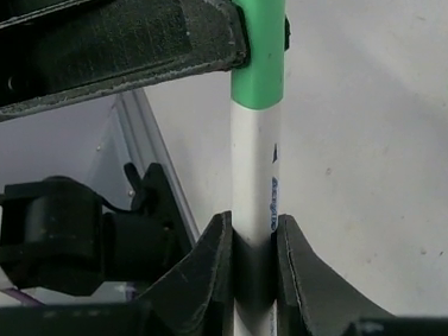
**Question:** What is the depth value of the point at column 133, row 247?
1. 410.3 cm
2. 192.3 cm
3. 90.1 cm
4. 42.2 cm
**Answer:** 4

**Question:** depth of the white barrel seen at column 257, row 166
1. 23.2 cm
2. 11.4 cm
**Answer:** 2

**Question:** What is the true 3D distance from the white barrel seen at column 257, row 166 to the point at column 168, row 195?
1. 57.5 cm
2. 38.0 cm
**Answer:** 2

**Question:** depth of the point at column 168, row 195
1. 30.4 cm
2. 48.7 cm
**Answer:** 2

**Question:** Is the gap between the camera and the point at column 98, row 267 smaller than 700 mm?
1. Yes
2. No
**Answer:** 1

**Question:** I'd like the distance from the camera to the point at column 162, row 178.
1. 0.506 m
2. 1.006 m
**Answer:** 1

